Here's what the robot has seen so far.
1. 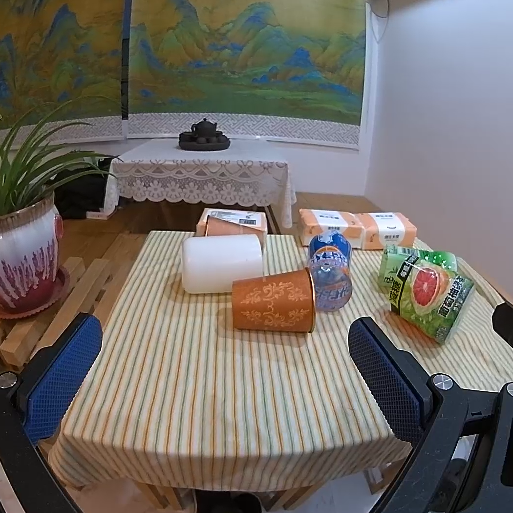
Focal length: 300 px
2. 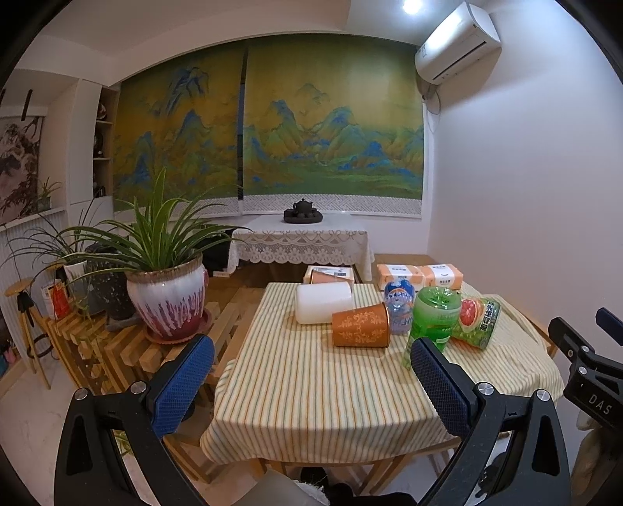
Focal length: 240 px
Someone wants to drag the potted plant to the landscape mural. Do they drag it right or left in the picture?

right

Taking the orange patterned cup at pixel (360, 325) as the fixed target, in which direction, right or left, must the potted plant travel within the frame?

right

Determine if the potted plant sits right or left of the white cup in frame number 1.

left

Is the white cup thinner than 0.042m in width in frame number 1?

no

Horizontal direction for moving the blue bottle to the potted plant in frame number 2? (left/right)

left

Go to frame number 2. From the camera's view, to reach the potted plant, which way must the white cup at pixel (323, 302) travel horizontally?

left

